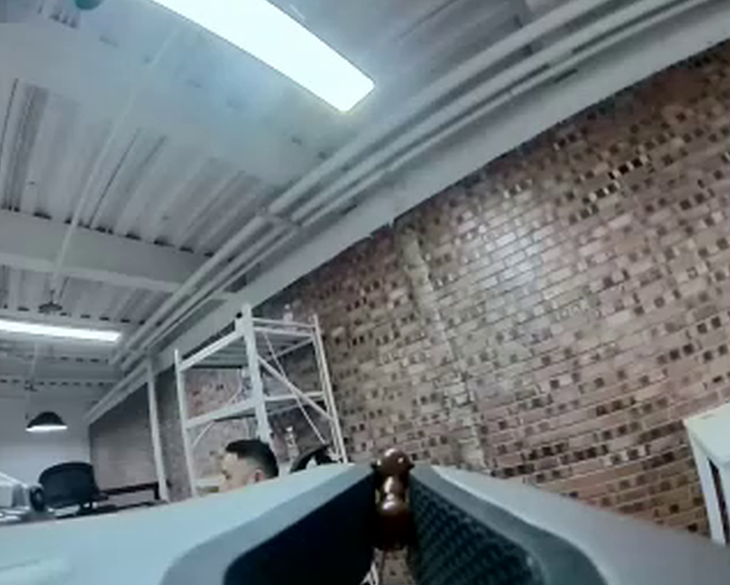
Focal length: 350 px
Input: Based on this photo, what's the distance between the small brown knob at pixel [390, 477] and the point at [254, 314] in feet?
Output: 10.2 feet
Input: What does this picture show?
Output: A gripper holds a small shiny brown object in a large room with a patterned brick wall, a white metal rack and a person's head visible in the background.
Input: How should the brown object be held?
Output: Gently but firmly, so it doesn't slip.
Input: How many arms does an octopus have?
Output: An octopus has eight arms.
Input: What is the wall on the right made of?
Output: It seems to be made of brick.
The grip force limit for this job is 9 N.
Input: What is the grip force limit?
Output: 9 N.
